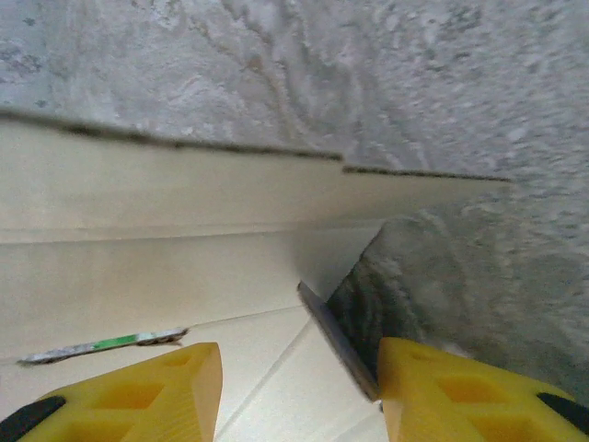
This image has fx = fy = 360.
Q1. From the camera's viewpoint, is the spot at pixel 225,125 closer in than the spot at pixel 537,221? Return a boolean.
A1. False

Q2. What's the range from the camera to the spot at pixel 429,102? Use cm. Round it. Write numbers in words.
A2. Nine centimetres

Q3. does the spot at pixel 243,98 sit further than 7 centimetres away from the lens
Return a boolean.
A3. True

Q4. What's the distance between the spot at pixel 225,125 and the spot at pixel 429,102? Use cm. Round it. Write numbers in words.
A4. Ten centimetres

